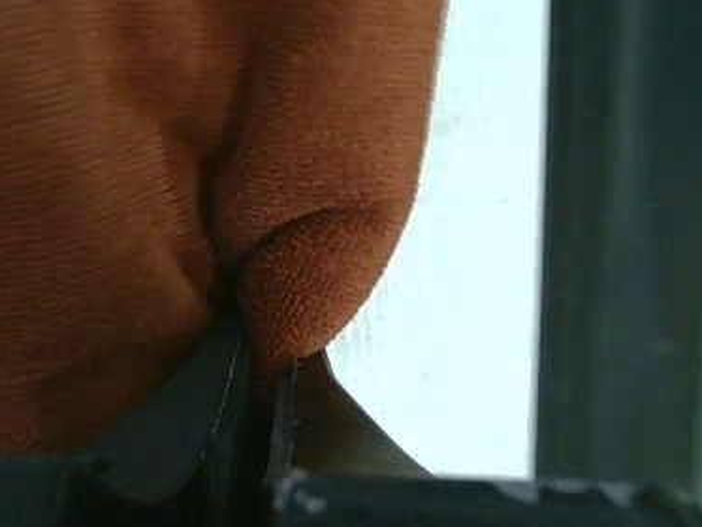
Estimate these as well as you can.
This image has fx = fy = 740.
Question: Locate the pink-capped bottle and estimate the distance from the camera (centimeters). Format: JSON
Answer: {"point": null, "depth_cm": null}

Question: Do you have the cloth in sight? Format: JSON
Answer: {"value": true}

